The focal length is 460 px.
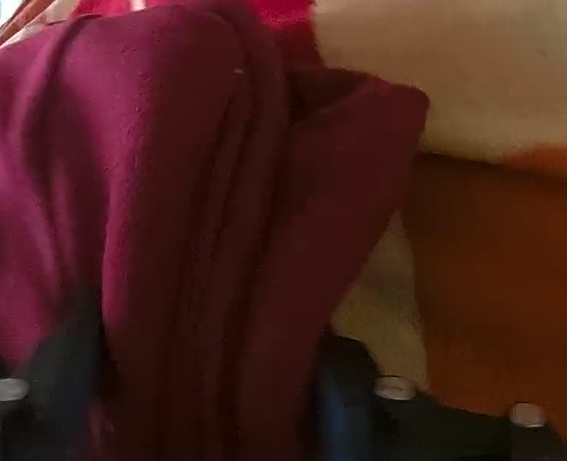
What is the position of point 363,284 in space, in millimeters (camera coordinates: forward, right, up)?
(143, 25, -17)

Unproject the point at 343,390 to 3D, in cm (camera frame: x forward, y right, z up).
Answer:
(8.7, 1.3, -3.1)

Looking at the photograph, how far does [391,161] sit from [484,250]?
0.137 feet

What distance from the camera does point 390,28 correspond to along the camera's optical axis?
0.152 meters

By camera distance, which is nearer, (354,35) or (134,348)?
(134,348)

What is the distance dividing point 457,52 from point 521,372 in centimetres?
10.0

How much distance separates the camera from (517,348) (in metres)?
0.118

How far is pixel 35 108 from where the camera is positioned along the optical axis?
0.398 feet

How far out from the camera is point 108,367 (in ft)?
0.312

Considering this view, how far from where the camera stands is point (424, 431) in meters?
0.076

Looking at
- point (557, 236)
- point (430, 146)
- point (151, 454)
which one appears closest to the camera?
point (151, 454)

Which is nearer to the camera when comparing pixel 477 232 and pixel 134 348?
pixel 134 348

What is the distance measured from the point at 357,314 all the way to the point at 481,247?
1.68 inches

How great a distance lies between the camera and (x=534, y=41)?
0.130 meters

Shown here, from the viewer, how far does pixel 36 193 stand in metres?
0.117

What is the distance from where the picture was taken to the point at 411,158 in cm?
12.1

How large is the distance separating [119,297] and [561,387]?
11.9cm

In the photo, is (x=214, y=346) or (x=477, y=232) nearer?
(x=214, y=346)

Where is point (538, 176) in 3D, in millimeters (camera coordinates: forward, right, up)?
(126, 79, 14)

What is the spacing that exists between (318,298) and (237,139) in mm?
43

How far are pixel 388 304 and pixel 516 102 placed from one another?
0.074 metres

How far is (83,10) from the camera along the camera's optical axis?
1.190ft

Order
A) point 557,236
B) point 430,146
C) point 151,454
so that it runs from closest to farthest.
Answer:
point 151,454
point 557,236
point 430,146
